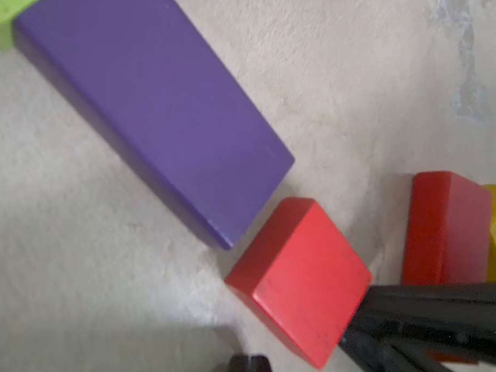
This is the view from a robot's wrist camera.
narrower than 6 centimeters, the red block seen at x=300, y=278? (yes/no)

Yes.

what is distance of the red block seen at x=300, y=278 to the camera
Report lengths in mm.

92 millimeters.

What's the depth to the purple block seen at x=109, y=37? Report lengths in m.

0.073 meters.

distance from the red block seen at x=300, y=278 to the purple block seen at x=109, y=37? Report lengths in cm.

6.8 centimeters.

